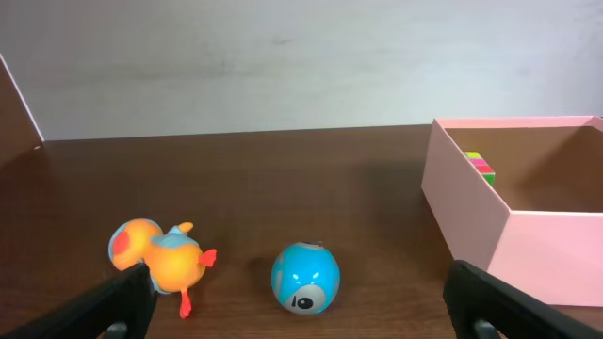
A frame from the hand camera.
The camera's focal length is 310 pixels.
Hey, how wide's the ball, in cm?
about 5.6 cm
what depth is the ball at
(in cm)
about 24.4 cm
